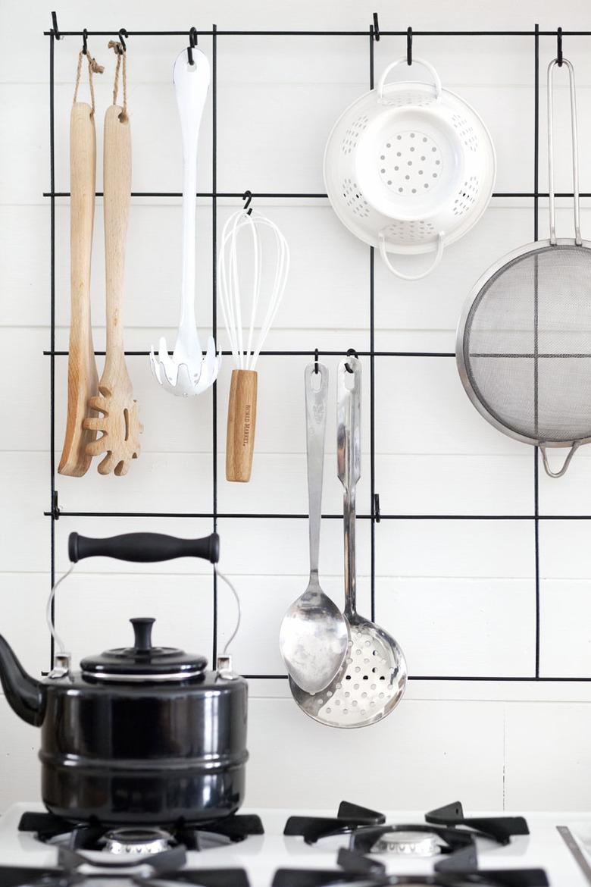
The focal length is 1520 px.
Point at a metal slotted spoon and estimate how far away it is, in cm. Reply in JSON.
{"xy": [367, 640], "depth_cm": 127.8}
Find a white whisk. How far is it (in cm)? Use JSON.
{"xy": [255, 333], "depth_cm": 132.0}
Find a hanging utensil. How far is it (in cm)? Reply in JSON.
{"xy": [82, 283], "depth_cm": 126.9}
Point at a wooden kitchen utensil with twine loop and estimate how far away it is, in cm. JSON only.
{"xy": [116, 229], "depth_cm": 127.5}
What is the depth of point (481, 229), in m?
1.315
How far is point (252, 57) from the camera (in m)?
1.320
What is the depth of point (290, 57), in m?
1.321
